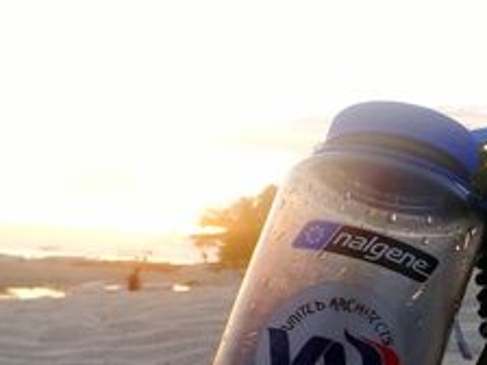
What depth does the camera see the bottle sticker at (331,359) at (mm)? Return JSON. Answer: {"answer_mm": 633}
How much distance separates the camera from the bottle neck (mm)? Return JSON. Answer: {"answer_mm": 626}
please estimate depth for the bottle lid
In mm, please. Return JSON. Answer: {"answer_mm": 626}
